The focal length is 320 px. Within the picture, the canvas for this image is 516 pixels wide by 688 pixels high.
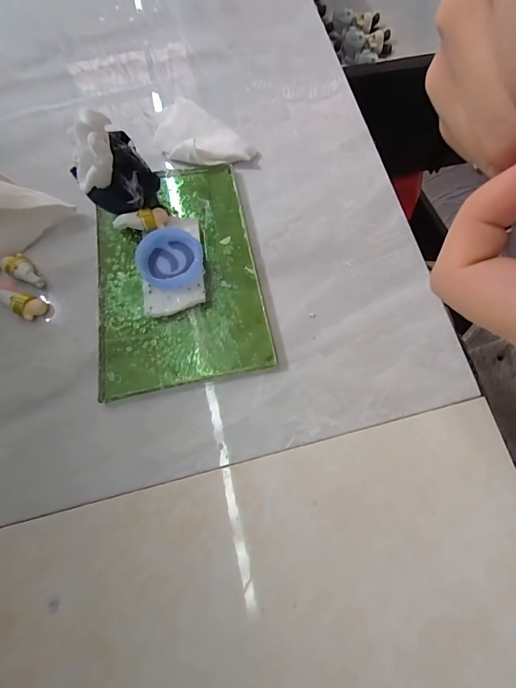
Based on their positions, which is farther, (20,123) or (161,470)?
(20,123)

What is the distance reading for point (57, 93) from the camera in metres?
0.184

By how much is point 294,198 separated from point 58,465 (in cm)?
15.1

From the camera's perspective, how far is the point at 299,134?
16.7cm

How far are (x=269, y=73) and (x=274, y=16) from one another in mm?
47

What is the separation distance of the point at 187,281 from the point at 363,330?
76 mm

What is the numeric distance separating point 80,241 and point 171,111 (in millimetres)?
82

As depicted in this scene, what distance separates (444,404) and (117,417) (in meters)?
0.130

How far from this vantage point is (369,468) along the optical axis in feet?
0.388

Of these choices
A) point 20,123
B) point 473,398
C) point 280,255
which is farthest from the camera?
point 20,123

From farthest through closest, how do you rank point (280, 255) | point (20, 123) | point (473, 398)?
point (20, 123) > point (280, 255) > point (473, 398)

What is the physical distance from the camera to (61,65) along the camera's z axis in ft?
0.629

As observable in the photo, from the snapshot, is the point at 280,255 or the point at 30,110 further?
the point at 30,110

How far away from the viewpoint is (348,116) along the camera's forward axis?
0.168 m

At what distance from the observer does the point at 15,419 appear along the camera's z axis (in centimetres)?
13.3

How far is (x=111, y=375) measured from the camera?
131 millimetres

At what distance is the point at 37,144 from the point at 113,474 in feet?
0.554

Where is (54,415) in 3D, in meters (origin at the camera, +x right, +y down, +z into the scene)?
(-0.078, 0.028, 0.133)

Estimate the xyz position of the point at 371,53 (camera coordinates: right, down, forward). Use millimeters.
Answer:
(139, -348, 379)

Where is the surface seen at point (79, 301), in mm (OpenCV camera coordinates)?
(-76, -18, 147)

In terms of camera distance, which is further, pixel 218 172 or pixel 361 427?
pixel 218 172

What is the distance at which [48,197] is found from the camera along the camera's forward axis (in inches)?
5.92

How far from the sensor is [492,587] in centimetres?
10.3
